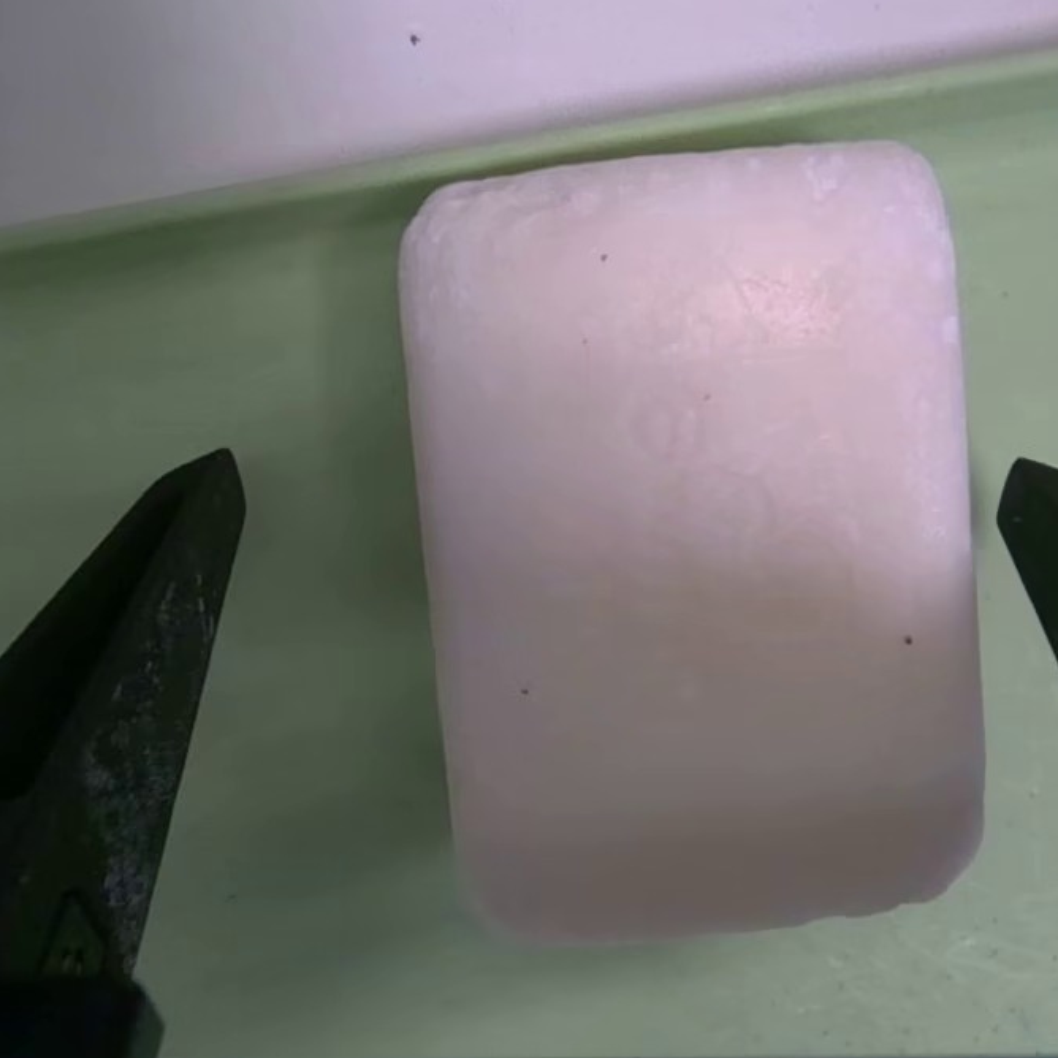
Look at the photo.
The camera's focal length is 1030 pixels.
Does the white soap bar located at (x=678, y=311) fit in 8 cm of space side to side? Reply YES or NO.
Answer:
YES
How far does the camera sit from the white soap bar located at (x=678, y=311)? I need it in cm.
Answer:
Roughly 10.9 cm from the viewpoint.
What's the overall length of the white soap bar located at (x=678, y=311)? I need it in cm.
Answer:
Probably 8.5 cm.
